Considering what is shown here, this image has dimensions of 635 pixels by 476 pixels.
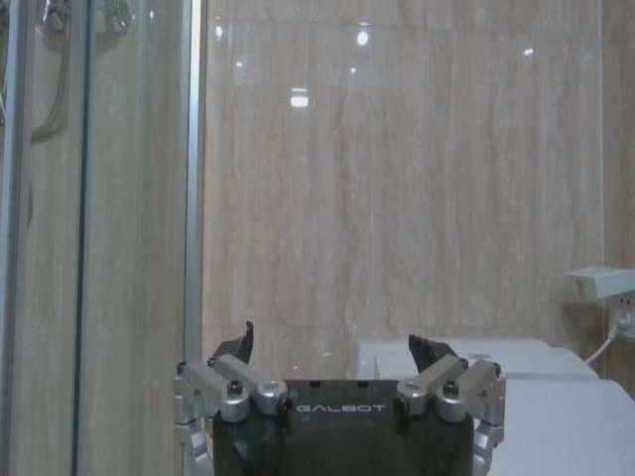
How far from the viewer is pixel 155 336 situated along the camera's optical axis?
62.9 centimetres

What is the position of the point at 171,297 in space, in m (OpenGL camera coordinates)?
(-0.315, -0.089, -0.689)

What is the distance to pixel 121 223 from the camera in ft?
1.629

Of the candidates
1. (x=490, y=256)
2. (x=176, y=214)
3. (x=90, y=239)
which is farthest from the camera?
(x=490, y=256)

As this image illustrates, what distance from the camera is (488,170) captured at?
84.0cm

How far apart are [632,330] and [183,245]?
103.4 centimetres

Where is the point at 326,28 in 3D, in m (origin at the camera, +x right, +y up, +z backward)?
(0.023, 0.429, -0.853)

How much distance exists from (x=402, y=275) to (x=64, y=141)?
69.5 centimetres

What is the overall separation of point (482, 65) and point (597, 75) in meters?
0.307

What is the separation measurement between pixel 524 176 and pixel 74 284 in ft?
3.157

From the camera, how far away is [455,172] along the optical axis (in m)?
0.841

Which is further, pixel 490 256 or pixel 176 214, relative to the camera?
pixel 490 256

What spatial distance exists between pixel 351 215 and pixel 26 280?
0.634 m

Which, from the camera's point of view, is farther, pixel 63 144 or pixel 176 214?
pixel 176 214

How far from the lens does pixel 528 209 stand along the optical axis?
82.9cm

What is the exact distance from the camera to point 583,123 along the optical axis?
0.842 metres

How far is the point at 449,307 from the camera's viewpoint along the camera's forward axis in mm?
816

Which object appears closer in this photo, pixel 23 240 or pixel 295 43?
pixel 23 240

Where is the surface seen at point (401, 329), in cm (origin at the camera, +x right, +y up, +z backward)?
(21.0, -16.5, -81.3)

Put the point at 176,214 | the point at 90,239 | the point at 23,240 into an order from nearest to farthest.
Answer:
1. the point at 23,240
2. the point at 90,239
3. the point at 176,214

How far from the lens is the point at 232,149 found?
82.4cm

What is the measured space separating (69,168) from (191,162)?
1.215 ft

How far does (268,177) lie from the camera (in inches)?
32.54
